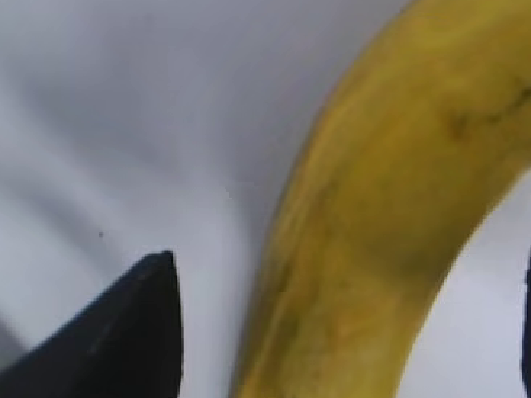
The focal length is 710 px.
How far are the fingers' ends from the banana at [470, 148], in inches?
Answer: 1.3 in
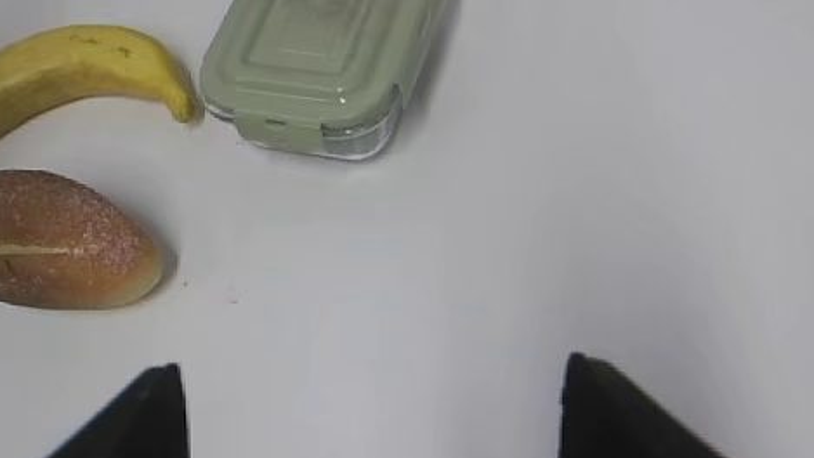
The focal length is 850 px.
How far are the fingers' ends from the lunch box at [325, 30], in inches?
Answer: 12.6 in
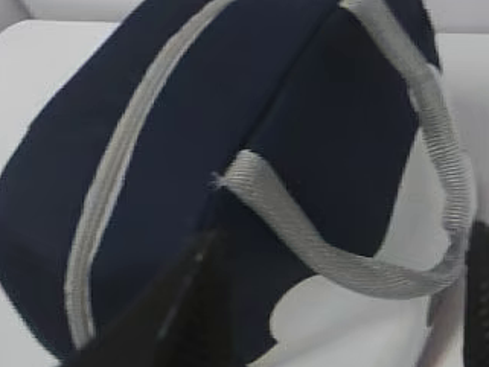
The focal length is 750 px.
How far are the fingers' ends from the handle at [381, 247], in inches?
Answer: 9.2 in
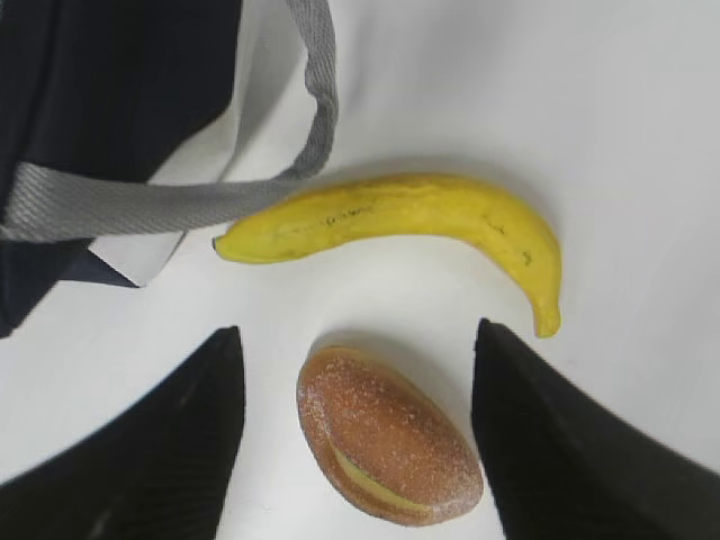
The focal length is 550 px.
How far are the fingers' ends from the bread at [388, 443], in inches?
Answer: 6.2 in
